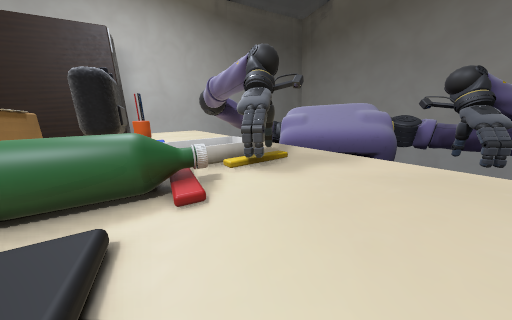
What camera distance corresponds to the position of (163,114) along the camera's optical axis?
2.983 m

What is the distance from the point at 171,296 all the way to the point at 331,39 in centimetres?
420.7

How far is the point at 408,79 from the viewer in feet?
7.947

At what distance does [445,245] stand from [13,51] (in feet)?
10.712

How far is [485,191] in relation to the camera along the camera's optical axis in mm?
176

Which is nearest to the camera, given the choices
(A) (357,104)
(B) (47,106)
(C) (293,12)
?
(A) (357,104)

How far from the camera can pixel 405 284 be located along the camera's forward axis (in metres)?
0.084

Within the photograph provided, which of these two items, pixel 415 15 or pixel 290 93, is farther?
pixel 290 93

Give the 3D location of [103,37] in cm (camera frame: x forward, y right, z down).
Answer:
(211.7, -176.3, -141.6)

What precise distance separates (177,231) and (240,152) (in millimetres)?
244

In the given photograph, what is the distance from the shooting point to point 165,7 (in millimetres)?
2759

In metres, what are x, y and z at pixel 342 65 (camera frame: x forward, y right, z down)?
(3.219, 1.520, -1.661)

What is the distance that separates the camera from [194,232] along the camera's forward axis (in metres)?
0.132

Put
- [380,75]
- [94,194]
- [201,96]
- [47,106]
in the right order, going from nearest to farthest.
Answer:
[94,194], [201,96], [47,106], [380,75]

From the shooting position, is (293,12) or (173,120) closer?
(173,120)

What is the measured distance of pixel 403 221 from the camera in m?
0.133

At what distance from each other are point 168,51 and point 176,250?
11.568 feet

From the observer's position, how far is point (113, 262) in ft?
0.348

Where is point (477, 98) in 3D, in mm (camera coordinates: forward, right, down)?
(415, 501, -139)

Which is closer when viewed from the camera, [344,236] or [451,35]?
[344,236]

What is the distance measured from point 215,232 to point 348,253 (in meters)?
0.086

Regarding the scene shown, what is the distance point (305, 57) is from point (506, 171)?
3.456 metres

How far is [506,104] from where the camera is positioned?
43.8 centimetres
